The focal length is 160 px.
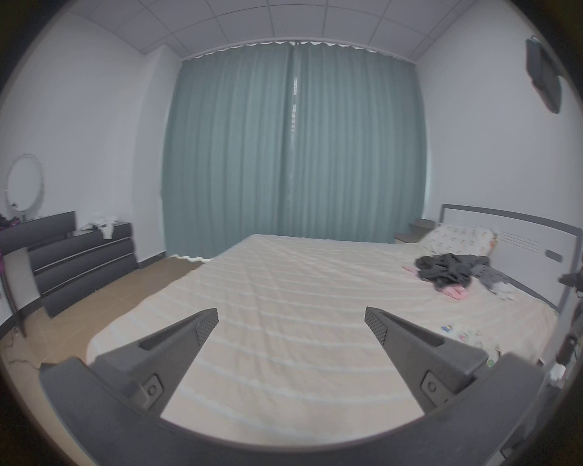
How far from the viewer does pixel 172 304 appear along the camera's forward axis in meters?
0.442

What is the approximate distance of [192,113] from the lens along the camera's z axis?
143.0 centimetres

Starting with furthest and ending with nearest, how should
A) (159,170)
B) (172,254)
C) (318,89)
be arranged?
1. (172,254)
2. (159,170)
3. (318,89)

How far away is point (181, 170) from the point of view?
1.600 meters

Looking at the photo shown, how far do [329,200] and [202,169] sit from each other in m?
1.484

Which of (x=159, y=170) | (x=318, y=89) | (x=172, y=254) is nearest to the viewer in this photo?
(x=318, y=89)

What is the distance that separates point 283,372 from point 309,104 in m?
2.043

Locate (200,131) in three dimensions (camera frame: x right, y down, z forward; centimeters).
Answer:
(-106.3, -118.7, 149.2)

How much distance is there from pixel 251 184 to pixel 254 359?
1606 mm

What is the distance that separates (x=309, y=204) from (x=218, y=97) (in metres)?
1.683

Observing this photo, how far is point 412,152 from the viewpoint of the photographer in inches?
57.66

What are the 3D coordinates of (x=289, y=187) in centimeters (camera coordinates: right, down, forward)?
(-1.4, -47.3, 160.3)

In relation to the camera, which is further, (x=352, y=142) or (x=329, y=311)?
(x=352, y=142)

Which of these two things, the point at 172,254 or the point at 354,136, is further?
the point at 172,254

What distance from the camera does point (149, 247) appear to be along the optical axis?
5.015 feet

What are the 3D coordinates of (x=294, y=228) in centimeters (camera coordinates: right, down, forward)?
(3.1, -4.6, 170.7)

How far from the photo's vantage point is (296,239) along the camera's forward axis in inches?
55.99

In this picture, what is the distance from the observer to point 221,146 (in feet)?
5.059

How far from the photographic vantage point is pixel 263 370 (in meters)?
0.271

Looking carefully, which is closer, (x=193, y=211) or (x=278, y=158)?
(x=278, y=158)

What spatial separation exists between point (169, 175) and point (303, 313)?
216.3 centimetres

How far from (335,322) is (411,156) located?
2.044 metres

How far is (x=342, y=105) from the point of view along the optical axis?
1.385 metres
